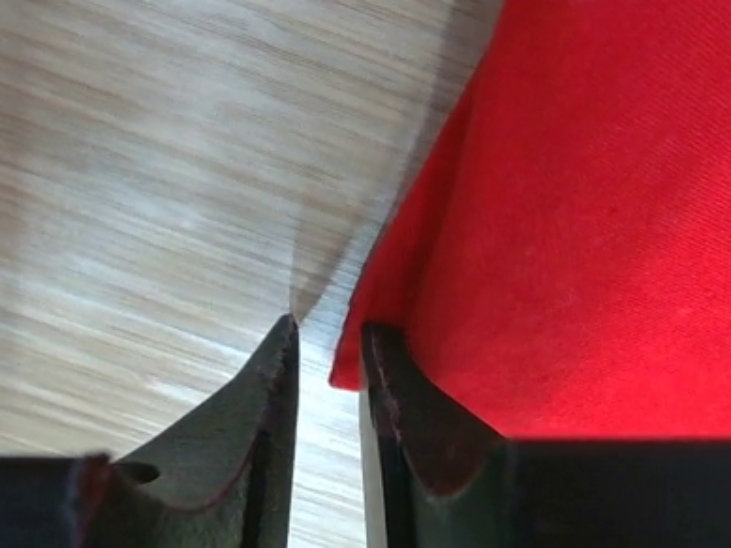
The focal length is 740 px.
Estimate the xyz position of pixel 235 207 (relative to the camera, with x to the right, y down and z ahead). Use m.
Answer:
(-0.024, -0.013, 0.137)

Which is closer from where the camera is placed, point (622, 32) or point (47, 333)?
point (622, 32)

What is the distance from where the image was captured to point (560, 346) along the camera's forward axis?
14.1cm

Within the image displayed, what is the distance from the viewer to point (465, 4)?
10.9 centimetres

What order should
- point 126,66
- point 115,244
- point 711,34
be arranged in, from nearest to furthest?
point 711,34, point 126,66, point 115,244

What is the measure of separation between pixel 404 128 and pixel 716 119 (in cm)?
4.7

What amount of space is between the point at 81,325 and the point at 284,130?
71 mm

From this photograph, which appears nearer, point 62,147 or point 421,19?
point 421,19

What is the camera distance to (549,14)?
0.337 ft

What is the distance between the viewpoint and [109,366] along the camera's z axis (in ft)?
0.559

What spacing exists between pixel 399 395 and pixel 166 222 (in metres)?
0.062

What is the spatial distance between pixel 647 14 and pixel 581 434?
9.0 cm

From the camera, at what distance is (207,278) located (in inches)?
5.88

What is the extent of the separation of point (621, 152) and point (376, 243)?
4.6 cm

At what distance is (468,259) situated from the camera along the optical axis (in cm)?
13.0

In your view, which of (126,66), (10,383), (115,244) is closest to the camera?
(126,66)

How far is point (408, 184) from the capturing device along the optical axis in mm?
130

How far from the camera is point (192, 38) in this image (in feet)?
0.384

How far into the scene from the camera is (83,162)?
0.443 ft

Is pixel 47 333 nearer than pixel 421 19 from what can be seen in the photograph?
No

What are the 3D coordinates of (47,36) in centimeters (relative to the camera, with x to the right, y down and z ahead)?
(-5.3, -4.0, 12.0)

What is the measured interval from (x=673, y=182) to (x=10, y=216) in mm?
123

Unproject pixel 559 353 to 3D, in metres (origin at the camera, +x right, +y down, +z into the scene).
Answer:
(0.037, 0.015, 0.142)
